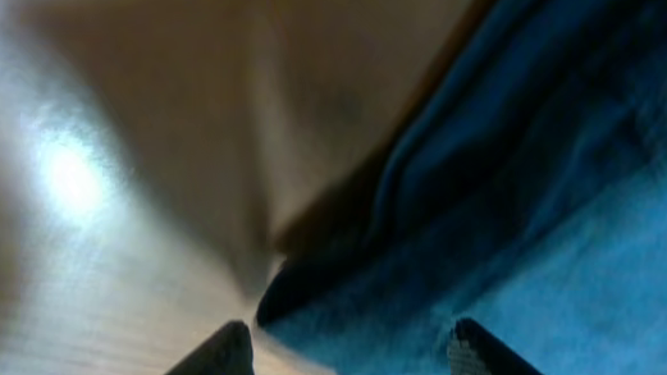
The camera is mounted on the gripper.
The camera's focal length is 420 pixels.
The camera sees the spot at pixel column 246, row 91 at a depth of 7 cm.
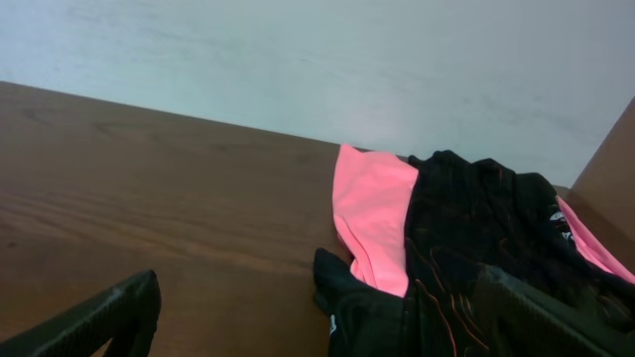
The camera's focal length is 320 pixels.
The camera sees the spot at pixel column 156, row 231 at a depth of 34 cm.
